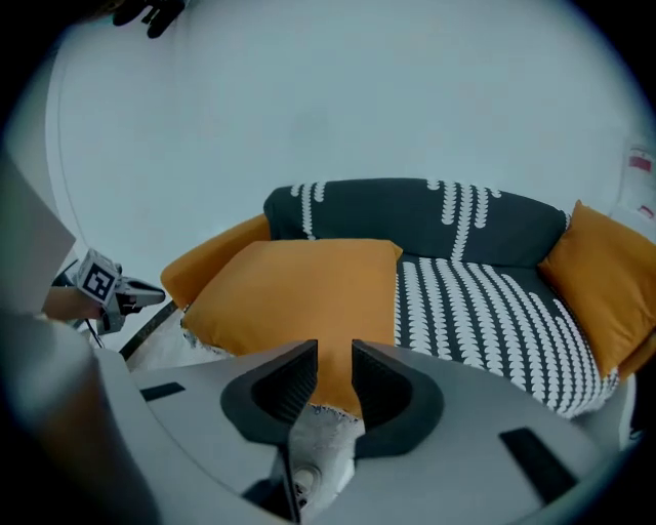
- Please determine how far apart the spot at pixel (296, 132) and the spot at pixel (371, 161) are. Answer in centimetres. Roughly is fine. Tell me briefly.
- They're about 37 cm apart.
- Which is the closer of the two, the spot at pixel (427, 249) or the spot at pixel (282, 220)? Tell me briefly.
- The closer one is the spot at pixel (427, 249).
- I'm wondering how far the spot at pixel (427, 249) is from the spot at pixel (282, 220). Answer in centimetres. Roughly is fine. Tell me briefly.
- approx 67 cm
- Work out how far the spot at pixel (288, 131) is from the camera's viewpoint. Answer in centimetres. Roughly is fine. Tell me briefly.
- The spot at pixel (288, 131) sits about 58 cm away.
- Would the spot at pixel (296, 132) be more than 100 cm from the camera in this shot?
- nope
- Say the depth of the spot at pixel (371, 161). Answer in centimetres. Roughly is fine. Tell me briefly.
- 55 cm, roughly.
